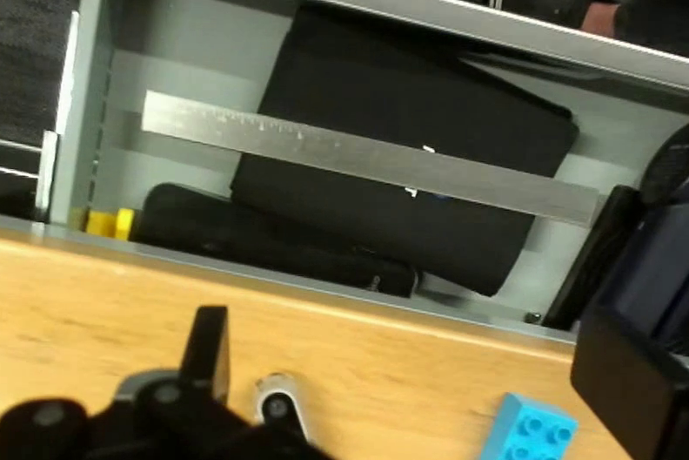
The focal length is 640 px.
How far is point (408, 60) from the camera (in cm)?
44.4
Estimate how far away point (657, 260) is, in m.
0.479
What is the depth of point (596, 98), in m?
0.488
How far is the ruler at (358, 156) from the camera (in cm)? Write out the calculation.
Actual size ≈ 33.6 cm
Edges: (145, 109), (597, 210)
Apparent size = √((597 − 145)² + (210 − 109)²) = 463 px
Distance = focal length × actual size / apparent size = 640 × 33.6 / 463 = 46.4 cm
